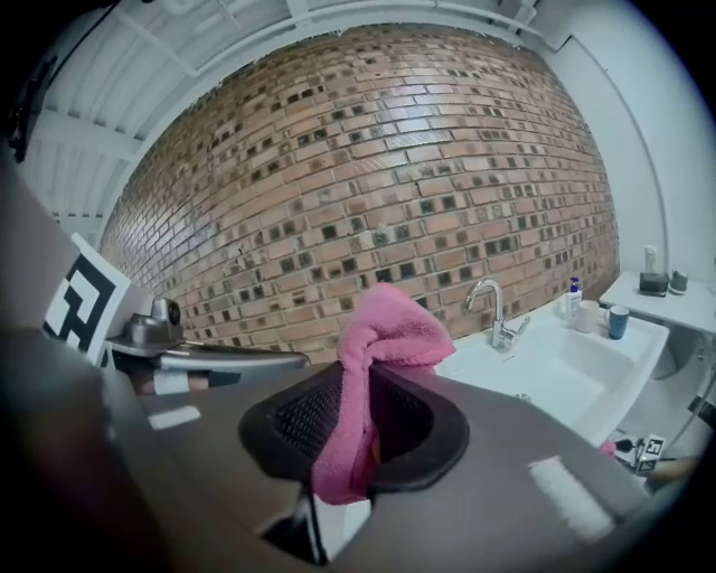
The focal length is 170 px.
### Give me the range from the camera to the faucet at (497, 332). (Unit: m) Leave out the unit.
0.460

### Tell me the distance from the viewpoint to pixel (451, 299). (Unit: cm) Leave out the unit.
52.6

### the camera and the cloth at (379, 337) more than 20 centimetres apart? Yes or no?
No

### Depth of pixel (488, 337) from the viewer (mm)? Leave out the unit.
507

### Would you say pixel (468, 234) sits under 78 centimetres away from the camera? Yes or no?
Yes

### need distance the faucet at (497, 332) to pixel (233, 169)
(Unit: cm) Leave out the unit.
114.4

